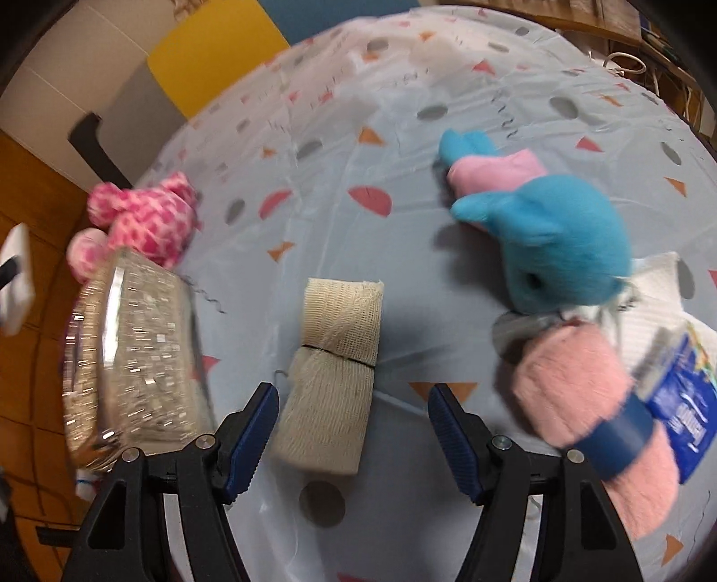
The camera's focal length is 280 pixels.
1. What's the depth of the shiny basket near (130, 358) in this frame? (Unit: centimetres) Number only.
13.4
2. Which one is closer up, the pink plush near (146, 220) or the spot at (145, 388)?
spot at (145, 388)
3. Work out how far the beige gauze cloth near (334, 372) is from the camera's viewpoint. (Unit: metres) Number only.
0.134
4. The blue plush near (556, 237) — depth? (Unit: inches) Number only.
3.0
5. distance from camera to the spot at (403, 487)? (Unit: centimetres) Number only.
12.4
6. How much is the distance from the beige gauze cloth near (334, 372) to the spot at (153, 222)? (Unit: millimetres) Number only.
250
